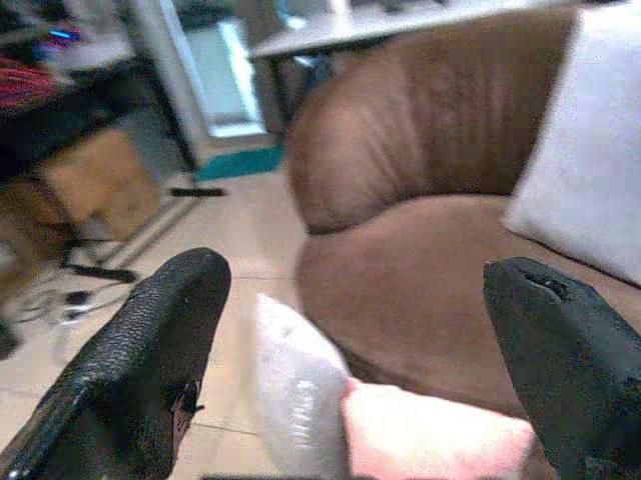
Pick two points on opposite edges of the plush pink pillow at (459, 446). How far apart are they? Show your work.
True size ≈ 25.8 cm
Endpoints: (346, 426), (525, 458)
Size in pixels = sqrt((525 - 346)^2 + (458 - 426)^2) = 182 px
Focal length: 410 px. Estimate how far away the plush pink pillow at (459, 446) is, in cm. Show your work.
Depth = focal length * true size / size in pixels = 410 * 25.8 / 182 = 58.1 cm
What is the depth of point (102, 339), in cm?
6.2
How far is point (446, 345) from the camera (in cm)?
62.7
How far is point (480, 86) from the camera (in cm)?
87.9
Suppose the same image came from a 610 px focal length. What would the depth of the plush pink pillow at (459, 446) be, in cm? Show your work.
Depth = focal length * true size / size in pixels = 610 * 25.8 / 182 = 86.5 cm
